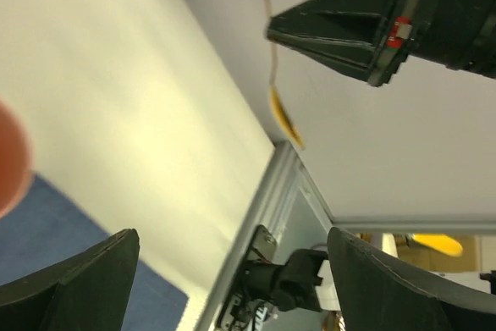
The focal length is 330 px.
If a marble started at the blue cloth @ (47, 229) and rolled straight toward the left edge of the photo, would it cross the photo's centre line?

no

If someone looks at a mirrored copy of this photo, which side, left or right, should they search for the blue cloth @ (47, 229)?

right

